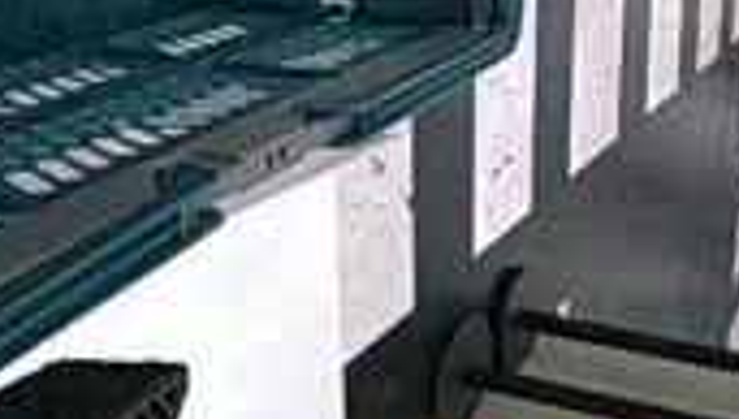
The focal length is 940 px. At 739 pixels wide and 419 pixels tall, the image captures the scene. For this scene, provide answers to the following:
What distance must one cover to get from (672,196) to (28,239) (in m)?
4.606

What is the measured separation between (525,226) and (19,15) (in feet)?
8.595

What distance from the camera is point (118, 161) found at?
257 mm

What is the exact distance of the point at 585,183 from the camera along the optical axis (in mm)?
3338

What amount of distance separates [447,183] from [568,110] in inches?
33.99

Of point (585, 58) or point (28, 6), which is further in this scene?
point (585, 58)

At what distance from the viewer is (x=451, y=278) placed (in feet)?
8.192

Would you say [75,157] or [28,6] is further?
[28,6]

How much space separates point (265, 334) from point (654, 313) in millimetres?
4361

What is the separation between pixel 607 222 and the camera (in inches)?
144.44

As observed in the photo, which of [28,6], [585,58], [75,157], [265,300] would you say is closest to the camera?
[75,157]

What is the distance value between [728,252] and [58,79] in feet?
21.258

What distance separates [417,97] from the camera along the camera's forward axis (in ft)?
1.035

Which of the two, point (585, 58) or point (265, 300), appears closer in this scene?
point (265, 300)

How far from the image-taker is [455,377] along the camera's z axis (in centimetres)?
254.4

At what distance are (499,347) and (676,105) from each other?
6.953ft

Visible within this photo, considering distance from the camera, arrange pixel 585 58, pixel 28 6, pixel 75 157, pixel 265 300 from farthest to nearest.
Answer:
pixel 585 58, pixel 265 300, pixel 28 6, pixel 75 157

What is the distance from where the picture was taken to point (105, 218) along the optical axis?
22.0cm

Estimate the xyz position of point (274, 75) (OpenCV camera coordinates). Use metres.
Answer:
(-0.031, -0.046, 0.329)

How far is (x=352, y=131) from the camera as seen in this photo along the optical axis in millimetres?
293

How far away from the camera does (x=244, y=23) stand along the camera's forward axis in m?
0.408

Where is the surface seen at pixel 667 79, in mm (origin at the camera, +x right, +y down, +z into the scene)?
(1367, -589, 4133)

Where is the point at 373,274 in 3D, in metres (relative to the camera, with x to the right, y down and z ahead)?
(0.019, 0.140, 2.155)
